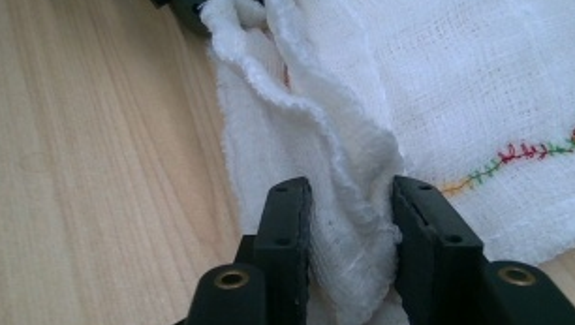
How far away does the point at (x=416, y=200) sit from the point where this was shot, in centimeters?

Depth: 8.2 cm.

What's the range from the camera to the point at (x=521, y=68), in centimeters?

The point at (x=521, y=68) sits about 10.3 cm away.

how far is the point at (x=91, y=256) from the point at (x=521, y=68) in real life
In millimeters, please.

approx 130 mm

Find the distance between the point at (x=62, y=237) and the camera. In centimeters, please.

12.4 cm or so.

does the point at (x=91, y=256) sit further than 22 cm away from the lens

Nope

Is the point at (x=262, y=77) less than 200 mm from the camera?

Yep

